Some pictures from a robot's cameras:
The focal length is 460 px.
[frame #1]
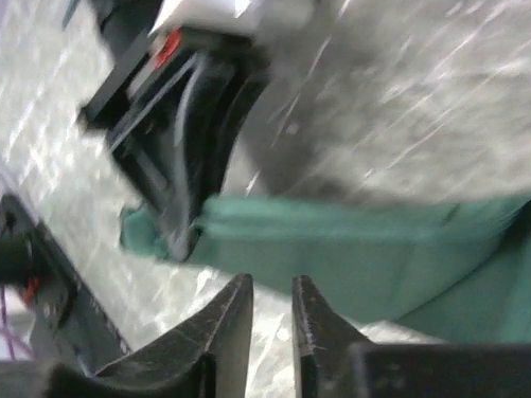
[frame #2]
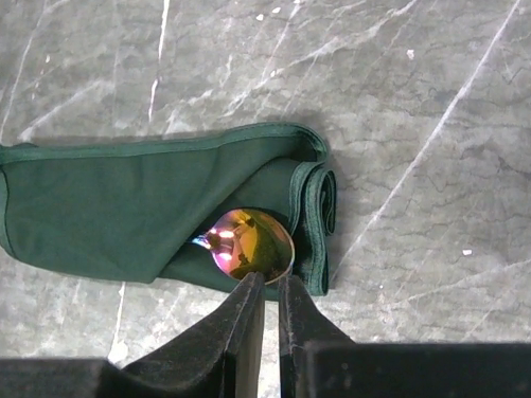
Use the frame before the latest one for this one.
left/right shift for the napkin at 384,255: 57 millimeters to the right
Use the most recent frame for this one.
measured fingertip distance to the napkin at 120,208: 177 millimeters
